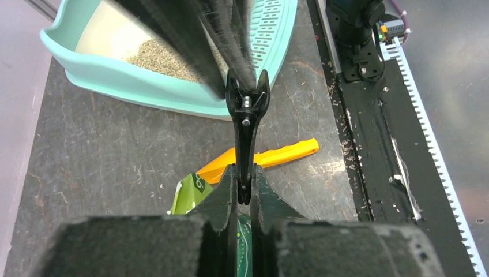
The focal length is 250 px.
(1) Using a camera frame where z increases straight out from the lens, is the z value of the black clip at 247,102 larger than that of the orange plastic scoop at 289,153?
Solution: No.
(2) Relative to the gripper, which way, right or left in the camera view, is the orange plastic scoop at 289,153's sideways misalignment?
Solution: Right.
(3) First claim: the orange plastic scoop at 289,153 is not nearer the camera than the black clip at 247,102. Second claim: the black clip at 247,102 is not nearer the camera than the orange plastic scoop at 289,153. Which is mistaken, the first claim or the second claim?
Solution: The second claim.
